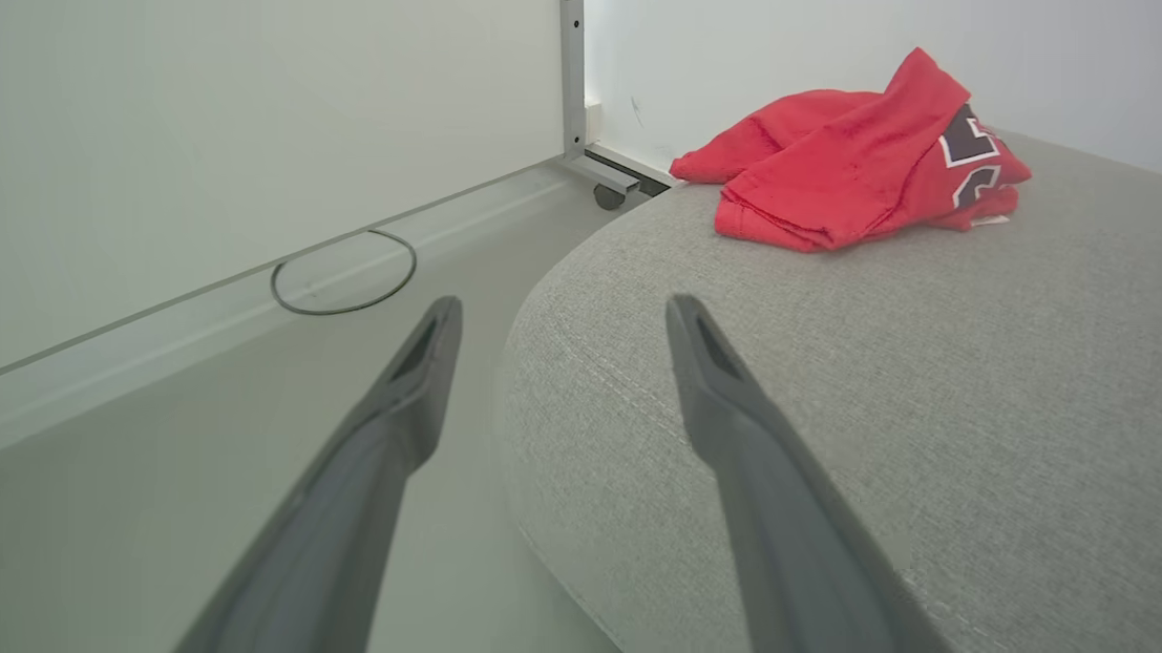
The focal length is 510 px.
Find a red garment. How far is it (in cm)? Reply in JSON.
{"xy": [844, 166], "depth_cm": 32.5}
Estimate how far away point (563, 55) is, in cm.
89.6
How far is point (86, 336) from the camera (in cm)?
62.3
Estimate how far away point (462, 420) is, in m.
0.60
